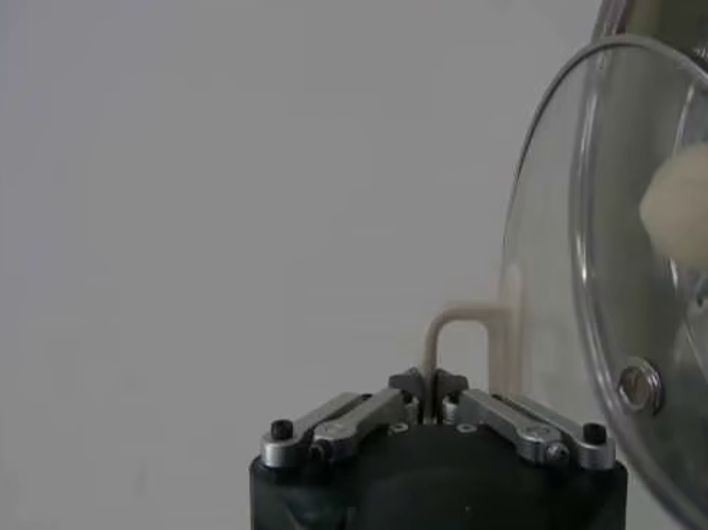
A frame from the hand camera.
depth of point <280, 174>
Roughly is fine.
52 cm or so.

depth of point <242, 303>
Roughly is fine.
53 cm or so.

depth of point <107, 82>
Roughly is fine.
54 cm or so.

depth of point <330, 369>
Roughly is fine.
51 cm or so.

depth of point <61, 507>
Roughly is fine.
55 cm or so.

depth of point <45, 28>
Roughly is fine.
55 cm or so.

